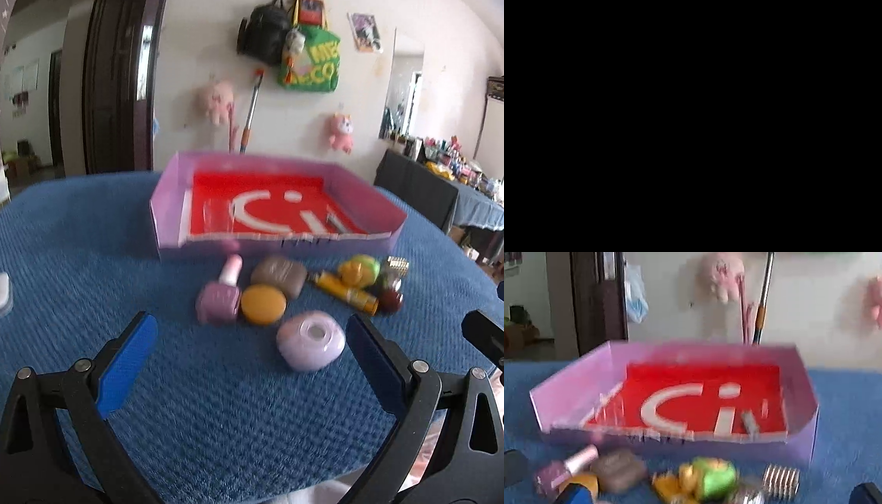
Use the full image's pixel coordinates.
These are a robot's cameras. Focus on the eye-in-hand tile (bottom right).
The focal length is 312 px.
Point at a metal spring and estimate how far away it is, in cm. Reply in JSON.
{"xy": [781, 482], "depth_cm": 25.0}
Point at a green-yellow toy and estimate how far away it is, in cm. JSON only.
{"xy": [709, 479], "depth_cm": 24.0}
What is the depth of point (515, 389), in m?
0.49
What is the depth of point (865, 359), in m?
1.33
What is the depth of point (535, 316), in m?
3.65
